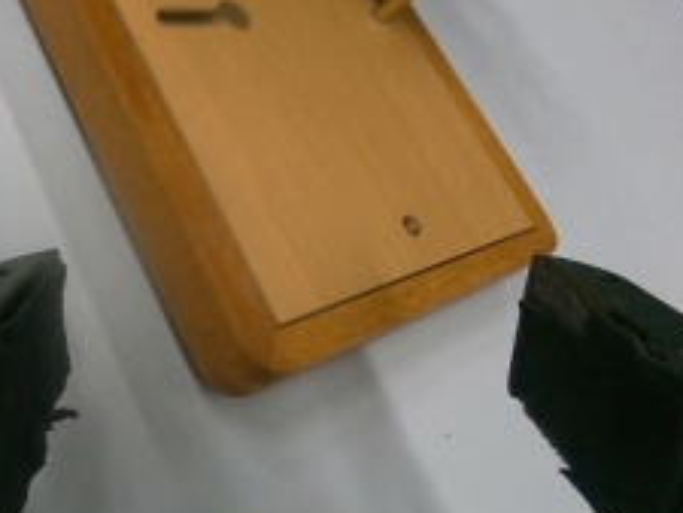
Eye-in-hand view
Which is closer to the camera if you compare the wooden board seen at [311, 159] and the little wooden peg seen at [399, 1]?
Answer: wooden board
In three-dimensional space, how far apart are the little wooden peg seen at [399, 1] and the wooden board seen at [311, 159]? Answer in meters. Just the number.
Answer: 0.071
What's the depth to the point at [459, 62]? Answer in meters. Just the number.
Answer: 0.261
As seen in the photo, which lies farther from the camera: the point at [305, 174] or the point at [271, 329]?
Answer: point at [305, 174]
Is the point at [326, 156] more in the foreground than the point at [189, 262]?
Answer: no
